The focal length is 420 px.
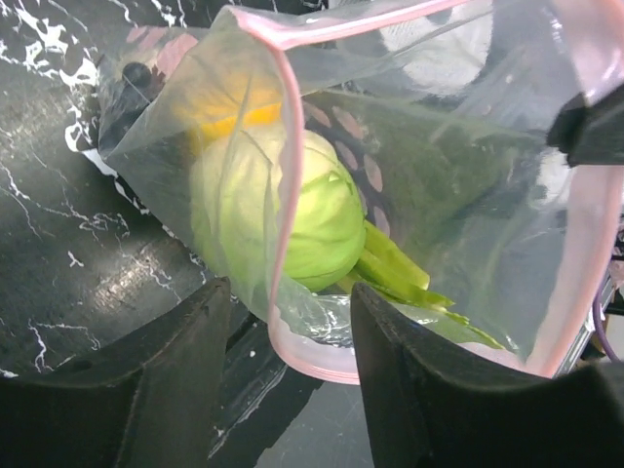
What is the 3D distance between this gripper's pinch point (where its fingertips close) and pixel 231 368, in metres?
0.306

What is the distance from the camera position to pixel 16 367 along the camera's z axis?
313 mm

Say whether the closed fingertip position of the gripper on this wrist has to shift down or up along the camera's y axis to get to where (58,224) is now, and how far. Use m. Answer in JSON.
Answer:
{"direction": "up", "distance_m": 0.027}

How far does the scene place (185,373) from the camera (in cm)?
8.8

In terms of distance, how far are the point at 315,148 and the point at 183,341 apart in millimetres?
136

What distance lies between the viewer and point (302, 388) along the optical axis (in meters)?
0.469

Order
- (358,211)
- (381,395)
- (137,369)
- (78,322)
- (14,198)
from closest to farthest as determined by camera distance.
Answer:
(137,369)
(381,395)
(358,211)
(14,198)
(78,322)

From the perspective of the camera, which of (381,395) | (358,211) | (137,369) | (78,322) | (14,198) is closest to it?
(137,369)

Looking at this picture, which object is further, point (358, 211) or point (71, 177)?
point (71, 177)

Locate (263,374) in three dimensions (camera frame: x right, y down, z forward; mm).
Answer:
(-51, 148, 441)

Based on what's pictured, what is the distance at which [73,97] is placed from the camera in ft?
1.070

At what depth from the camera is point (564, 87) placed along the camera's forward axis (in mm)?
129

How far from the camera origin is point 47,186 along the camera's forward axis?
31.9 cm

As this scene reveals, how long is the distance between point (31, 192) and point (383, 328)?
0.322 m

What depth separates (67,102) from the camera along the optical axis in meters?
0.324

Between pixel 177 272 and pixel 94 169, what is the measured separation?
4.49 inches

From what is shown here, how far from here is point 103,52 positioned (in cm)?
33.7

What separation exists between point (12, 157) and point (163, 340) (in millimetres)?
303

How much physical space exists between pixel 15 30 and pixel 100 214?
147 mm

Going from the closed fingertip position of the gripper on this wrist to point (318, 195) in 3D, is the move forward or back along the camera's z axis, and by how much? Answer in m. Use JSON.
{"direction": "forward", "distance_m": 0.048}

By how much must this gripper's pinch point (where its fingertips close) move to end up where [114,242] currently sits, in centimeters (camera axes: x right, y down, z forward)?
(-15.9, -1.2, 20.1)

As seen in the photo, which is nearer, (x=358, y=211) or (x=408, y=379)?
(x=408, y=379)

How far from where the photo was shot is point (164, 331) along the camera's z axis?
0.303 ft

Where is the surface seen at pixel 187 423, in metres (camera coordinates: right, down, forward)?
(-0.027, 0.041, 0.090)

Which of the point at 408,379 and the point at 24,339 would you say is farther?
the point at 24,339

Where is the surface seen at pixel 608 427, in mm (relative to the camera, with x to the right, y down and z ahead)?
(23, 15, 33)

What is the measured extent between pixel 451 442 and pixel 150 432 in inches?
1.83
